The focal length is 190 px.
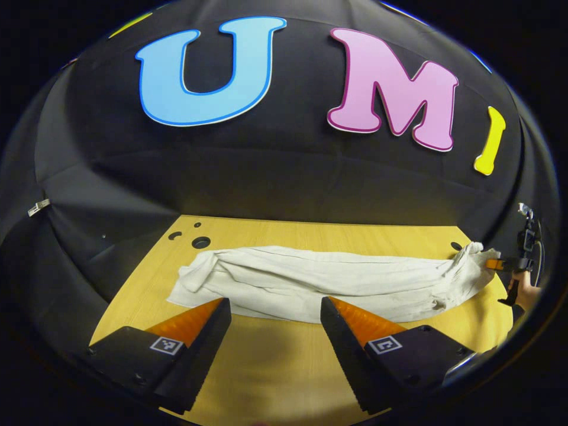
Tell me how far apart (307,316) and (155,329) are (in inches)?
11.15

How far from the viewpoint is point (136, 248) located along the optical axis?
550 mm

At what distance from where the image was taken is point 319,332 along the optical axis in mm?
262

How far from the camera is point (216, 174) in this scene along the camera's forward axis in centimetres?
43.7

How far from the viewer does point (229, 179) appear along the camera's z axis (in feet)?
1.476

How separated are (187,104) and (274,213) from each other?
1.318 ft

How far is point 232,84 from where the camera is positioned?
0.264 m

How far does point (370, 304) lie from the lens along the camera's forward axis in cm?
30.8

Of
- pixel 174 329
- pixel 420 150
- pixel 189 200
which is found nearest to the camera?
pixel 174 329

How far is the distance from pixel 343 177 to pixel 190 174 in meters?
0.382

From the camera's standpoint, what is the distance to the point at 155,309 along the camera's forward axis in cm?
26.6

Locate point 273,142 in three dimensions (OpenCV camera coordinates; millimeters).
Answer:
(-20, -165, 364)

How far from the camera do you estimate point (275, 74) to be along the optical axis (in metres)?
0.260

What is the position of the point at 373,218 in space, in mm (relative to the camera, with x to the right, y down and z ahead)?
(280, 19, 544)

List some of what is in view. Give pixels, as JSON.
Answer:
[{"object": "wooden table", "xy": [258, 367]}]

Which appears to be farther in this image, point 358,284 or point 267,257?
point 267,257

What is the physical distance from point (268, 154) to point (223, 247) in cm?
29.1

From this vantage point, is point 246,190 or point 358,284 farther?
point 246,190
